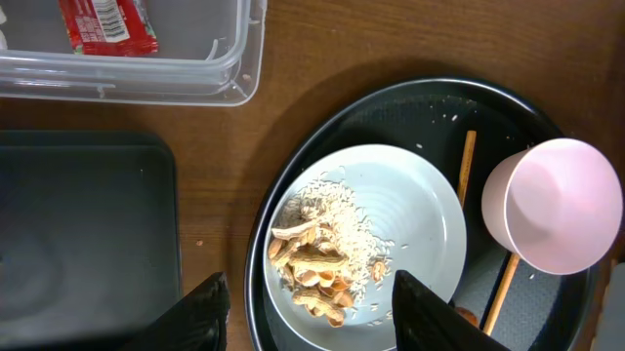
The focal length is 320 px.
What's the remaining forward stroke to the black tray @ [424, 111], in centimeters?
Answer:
Roughly 22.2 centimeters.
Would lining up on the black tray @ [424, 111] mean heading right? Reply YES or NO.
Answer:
YES.
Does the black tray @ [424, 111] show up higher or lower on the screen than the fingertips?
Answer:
Higher.
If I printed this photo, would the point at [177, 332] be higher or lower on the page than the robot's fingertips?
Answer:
Lower.
